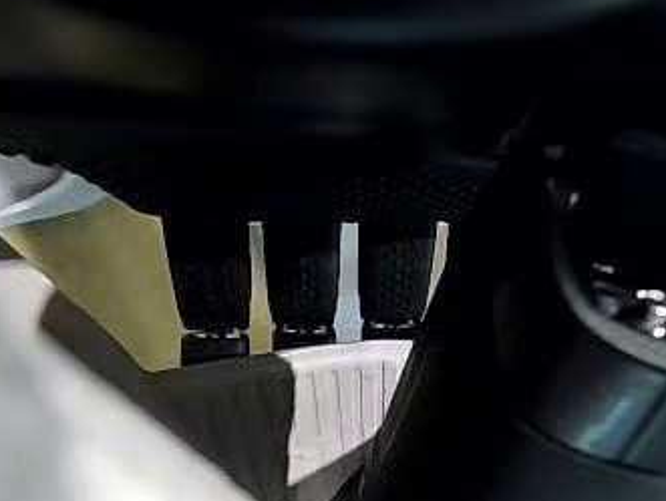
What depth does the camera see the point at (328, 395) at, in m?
That's 0.122 metres.
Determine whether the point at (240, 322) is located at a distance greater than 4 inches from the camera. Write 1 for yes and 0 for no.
1
